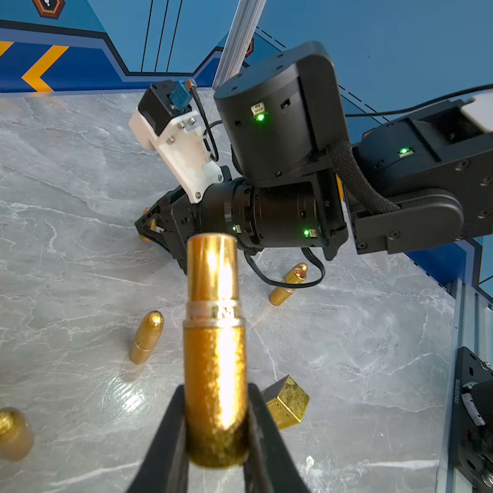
Edge to edge, the lipstick at 215,341 spans 1.7 centimeters.
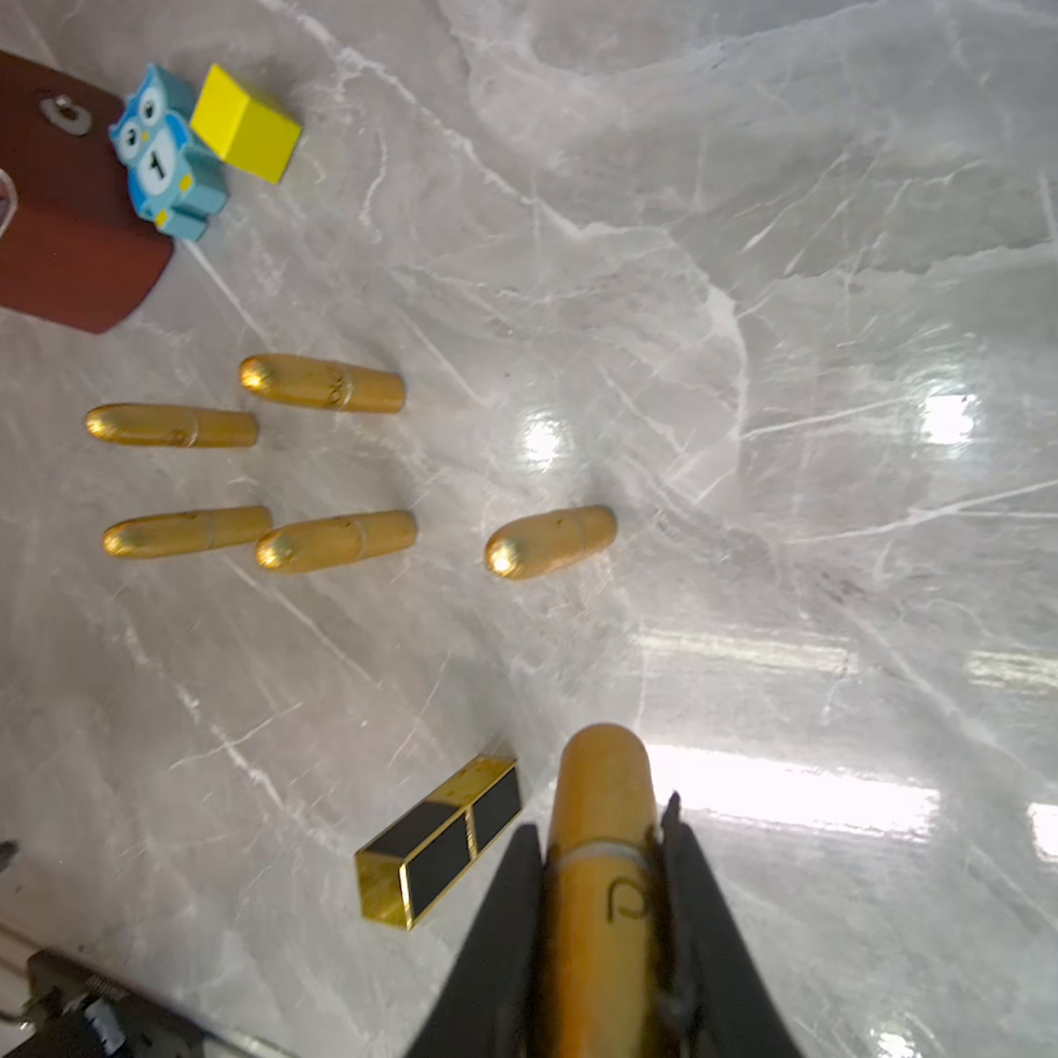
Edge to edge, the square gold-and-black lipstick at 439,853 spans 3.1 centimeters.
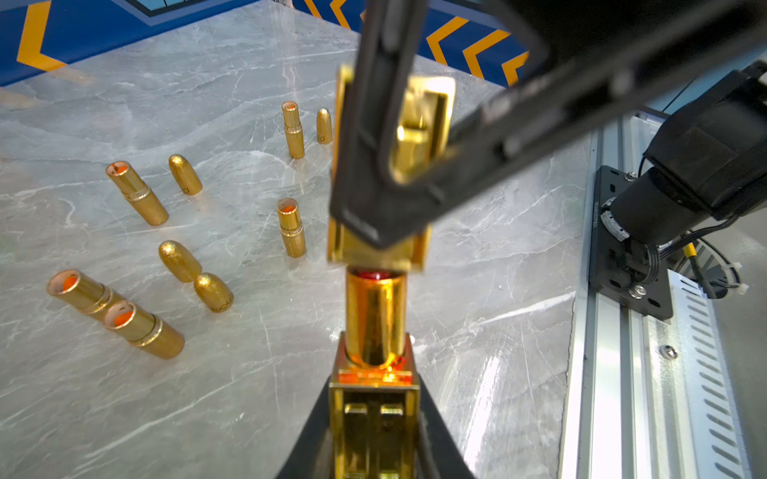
Edge to edge, the round gold inner tube at 375,315 spans 1.6 centimeters.
